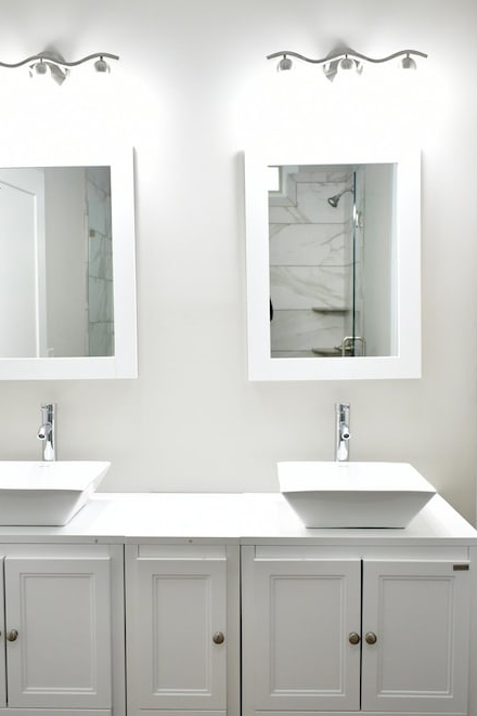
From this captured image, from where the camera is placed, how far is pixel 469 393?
235 centimetres

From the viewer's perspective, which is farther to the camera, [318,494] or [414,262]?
[414,262]

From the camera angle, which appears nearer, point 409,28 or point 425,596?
point 425,596

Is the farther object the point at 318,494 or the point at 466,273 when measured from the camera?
the point at 466,273

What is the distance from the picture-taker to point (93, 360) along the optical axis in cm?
233

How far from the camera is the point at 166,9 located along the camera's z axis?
2.31m

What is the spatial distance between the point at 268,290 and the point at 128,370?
52 cm

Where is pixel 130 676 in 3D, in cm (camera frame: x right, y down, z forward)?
(-29, 86, 193)

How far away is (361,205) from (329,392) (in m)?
0.61

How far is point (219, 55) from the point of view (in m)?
2.31

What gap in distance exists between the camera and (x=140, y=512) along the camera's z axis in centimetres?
213

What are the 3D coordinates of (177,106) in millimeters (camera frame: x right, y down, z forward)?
(-197, -809, 2325)

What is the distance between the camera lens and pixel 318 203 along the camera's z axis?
90.2 inches

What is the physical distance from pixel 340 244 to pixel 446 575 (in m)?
1.04

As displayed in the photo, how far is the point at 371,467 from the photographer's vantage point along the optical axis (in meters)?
2.26

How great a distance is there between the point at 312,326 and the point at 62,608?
1.12 meters

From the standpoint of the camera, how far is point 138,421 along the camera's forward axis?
7.78 feet

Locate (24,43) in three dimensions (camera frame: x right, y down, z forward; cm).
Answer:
(-69, -101, 233)

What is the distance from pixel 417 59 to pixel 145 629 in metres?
1.90

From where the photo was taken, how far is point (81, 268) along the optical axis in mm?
2315

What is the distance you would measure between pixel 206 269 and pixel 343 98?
2.28 feet
